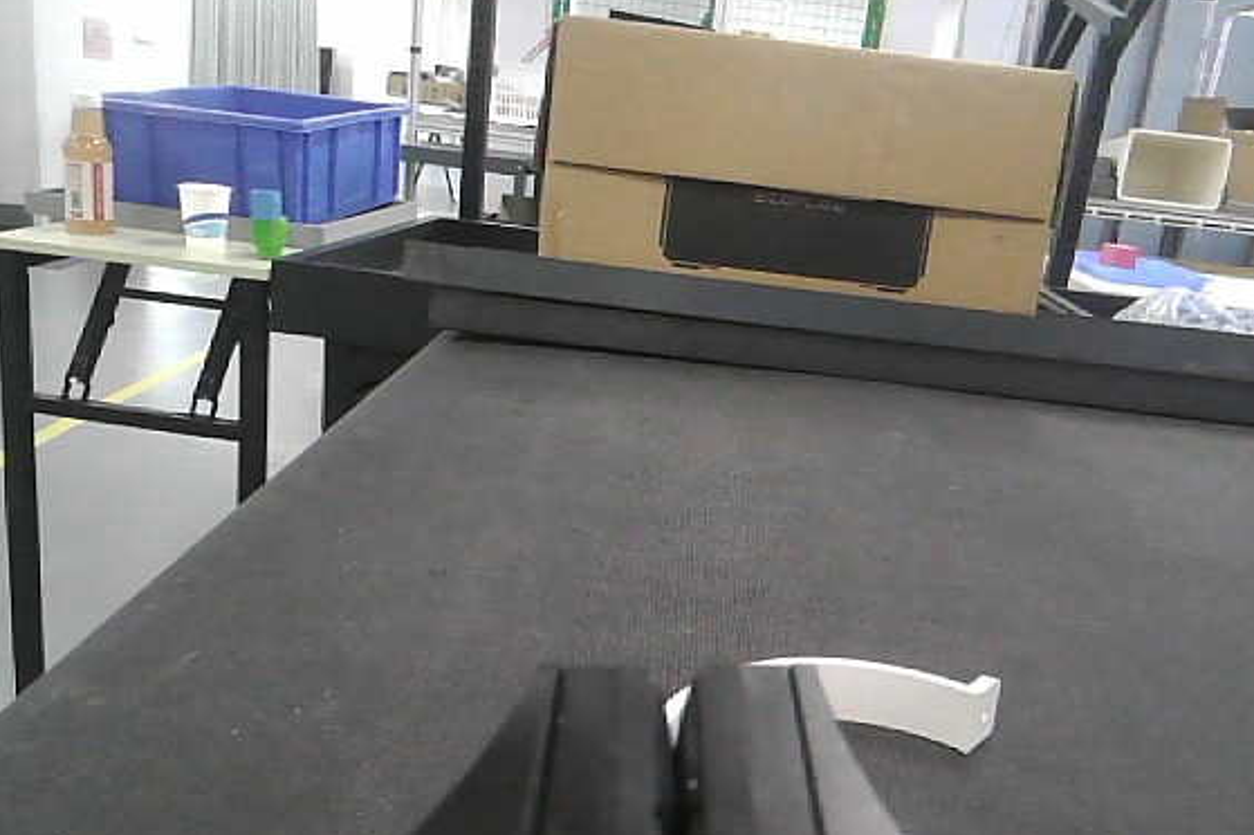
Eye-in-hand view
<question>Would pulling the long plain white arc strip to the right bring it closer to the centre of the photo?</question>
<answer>No</answer>
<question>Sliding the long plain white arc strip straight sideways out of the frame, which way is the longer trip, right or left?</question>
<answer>Left</answer>
